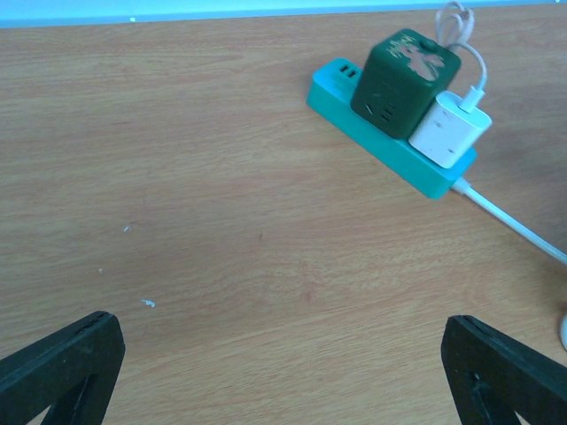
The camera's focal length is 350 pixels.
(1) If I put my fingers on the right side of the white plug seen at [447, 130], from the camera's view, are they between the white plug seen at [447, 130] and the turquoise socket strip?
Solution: no
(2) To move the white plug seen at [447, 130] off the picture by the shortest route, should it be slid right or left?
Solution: right
